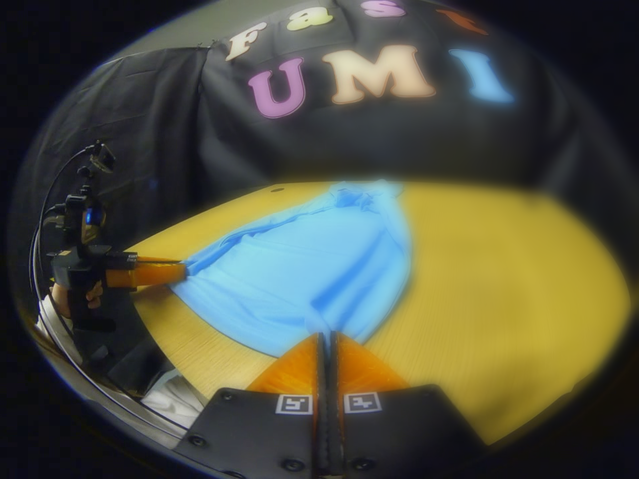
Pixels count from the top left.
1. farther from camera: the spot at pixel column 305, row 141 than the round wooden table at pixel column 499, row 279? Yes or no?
Yes.
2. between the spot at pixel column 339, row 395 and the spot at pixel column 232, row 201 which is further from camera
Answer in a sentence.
The spot at pixel column 232, row 201 is further away.
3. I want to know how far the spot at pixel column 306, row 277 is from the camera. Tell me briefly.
Approximately 25.1cm.
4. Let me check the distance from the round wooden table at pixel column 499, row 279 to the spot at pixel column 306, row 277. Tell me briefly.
About 23.3cm apart.
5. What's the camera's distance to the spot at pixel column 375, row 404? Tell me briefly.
5.4cm from the camera.
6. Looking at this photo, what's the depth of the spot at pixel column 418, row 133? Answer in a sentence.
I'd say 56.6cm.
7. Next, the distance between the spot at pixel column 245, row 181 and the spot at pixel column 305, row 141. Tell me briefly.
Around 38.7cm, point to point.
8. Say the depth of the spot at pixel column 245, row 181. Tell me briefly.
Looks like 96.7cm.
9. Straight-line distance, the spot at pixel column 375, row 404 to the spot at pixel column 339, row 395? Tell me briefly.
approx 2.0cm
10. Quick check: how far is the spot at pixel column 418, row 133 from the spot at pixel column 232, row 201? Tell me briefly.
About 70.6cm.
